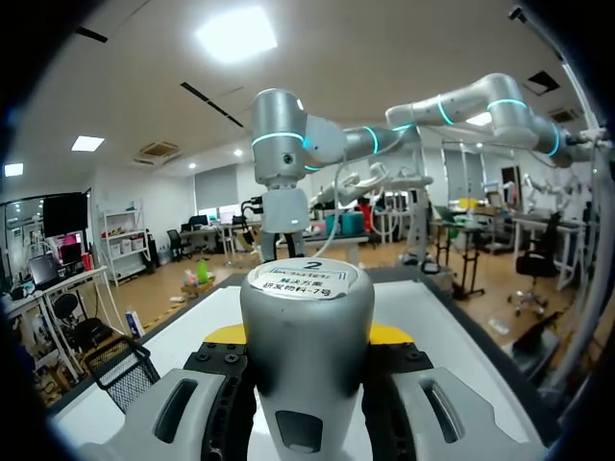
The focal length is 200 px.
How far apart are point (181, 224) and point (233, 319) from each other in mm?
5780

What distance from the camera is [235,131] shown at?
128.46 inches

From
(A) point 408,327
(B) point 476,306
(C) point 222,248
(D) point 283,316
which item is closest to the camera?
(D) point 283,316

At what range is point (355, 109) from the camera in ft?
9.53

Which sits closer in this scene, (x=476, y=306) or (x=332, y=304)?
(x=332, y=304)

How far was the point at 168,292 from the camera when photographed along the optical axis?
2.46m

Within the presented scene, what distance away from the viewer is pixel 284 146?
32.4 centimetres

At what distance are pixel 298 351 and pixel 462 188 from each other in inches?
204.50

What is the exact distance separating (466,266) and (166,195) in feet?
20.61

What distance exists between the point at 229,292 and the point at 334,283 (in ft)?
1.83

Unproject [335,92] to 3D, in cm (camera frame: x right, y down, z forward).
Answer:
(33.2, -208.4, 236.8)

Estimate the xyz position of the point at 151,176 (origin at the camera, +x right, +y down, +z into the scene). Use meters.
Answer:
(-4.130, -1.579, 3.823)

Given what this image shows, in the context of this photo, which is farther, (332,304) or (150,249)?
(150,249)

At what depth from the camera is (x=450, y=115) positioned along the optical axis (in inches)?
16.04

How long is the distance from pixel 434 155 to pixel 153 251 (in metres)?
7.26

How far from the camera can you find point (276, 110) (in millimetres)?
310

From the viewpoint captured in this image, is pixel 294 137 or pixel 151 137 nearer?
pixel 294 137

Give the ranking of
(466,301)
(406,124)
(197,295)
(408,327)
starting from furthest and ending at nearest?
(197,295) > (466,301) > (406,124) > (408,327)

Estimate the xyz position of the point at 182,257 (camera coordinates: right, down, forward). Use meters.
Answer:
(-3.586, 0.551, 4.755)

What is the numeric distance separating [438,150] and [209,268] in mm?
5811

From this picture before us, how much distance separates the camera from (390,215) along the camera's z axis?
4.22m

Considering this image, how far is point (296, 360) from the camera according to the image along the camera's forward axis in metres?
0.06

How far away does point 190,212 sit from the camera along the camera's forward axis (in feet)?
17.18
